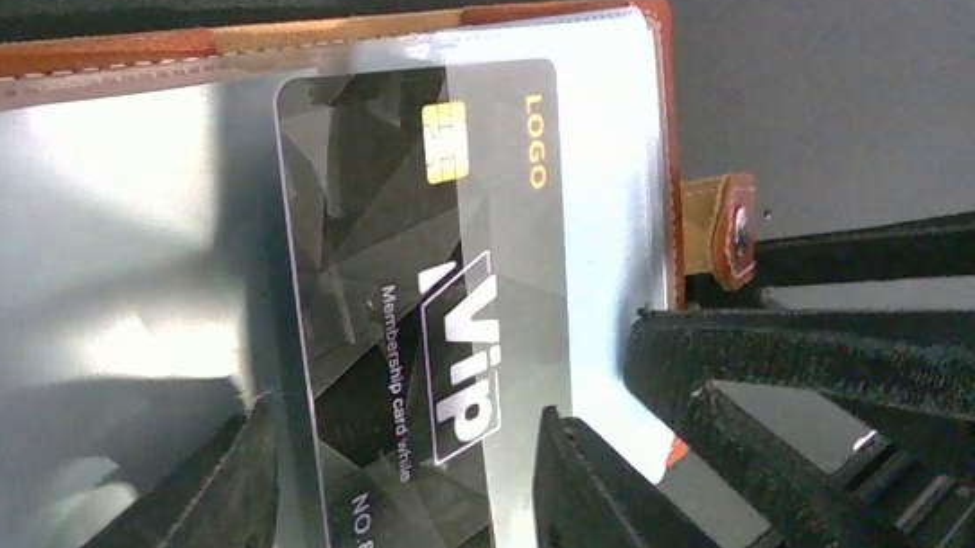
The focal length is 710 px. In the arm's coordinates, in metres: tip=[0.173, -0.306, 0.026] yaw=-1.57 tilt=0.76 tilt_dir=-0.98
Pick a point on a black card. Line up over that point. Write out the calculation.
Black card: pixel (419, 239)
Spot straight below the gripper: (384, 440)
Error right in the image: about 0.005 m
Error up in the image: about 0.028 m
Image right, in the arm's axes = (cos(yaw), sin(yaw)) = (cos(-1.57), sin(-1.57)) = (0.001, -1.000)
Image up, in the arm's axes = (-sin(yaw), cos(yaw)) = (1.000, 0.001)
Move = error right * image right + error up * image up = 0.005 * (0.001, -1.000) + 0.028 * (1.000, 0.001) = (0.028, -0.005) m
Goal = tip + move = (0.173, -0.306) + (0.028, -0.005) = (0.201, -0.311) m
Length of the move = sqrt(0.028^2 + (-0.005)^2) = 0.028 m
Lined up to begin with (within 0.02 m)? 0.028 >= 0.02, so no
